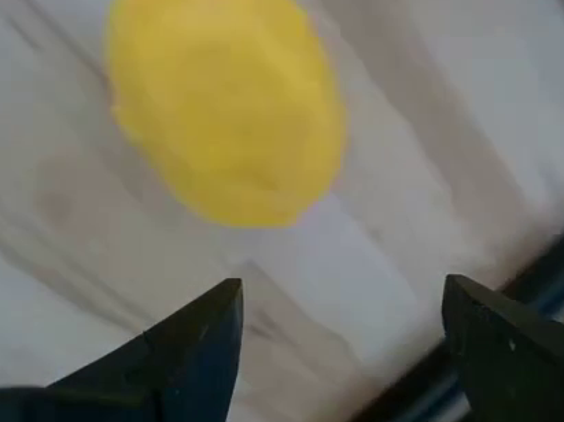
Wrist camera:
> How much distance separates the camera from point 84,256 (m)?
0.177
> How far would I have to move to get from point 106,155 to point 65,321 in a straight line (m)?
0.071
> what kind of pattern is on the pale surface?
It has blurry grey-brown streaks and patches running diagonally over a whitish background.
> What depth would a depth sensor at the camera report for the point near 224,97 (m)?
0.165
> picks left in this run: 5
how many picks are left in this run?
There are 5 picks left.
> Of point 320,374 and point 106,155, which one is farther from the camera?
point 320,374
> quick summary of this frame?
A blurry close-up of a rounded yellow object on a pale streaked surface, with dark gripper fingers at the lower edge.
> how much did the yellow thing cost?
Can't tell from the photo.
